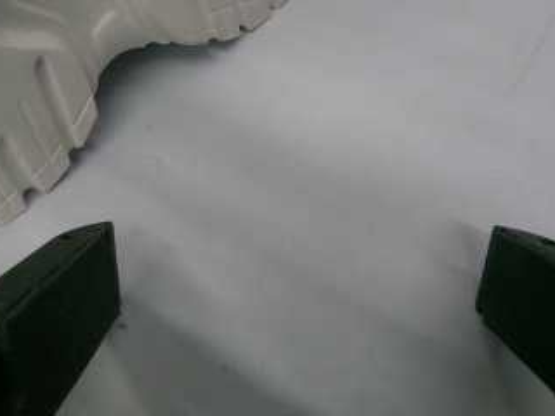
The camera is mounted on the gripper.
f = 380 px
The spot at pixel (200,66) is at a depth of 13.5 centimetres.
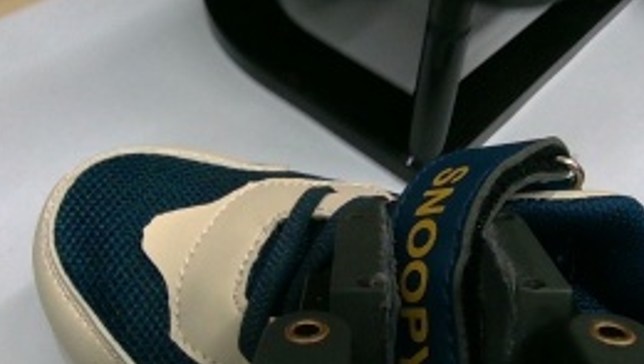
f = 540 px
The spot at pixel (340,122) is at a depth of 25.2 centimetres.
